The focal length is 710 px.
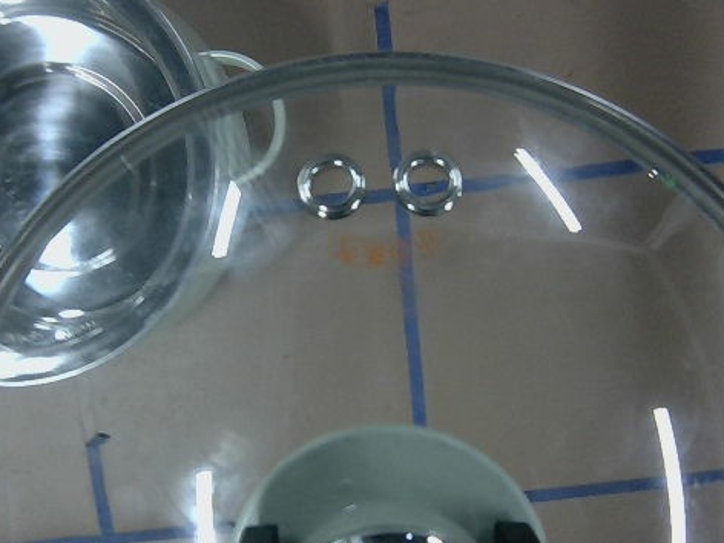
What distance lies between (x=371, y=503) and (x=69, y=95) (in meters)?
0.386

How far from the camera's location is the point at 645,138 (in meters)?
0.205

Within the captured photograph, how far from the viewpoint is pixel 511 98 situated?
0.216 meters

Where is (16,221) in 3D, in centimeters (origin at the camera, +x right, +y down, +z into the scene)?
(-22.3, -3.2, 45.2)

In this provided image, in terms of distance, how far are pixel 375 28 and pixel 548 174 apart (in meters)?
0.156

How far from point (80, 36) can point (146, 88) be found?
5.2cm

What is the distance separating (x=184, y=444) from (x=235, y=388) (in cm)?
5.8

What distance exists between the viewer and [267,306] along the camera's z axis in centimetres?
51.0

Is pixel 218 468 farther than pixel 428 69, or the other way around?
pixel 218 468

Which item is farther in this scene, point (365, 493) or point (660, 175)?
point (660, 175)

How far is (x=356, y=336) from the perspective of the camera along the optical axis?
0.515m

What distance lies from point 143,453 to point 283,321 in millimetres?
146

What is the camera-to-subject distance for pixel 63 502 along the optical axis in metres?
0.523

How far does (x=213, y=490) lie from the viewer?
0.525 meters

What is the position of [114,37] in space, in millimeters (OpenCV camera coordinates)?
(-147, -138, 420)

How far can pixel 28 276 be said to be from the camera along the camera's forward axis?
20.5cm

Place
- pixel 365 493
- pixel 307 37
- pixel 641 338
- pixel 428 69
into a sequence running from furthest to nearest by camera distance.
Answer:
pixel 641 338
pixel 307 37
pixel 428 69
pixel 365 493

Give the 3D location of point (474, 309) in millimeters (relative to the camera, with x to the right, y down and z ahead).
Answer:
(81, 27, 515)

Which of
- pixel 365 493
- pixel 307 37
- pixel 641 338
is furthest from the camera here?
pixel 641 338

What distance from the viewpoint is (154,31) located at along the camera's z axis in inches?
14.42

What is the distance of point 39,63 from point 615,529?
1.708ft

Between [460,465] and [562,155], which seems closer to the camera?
[460,465]

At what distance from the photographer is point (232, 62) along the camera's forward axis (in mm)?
376
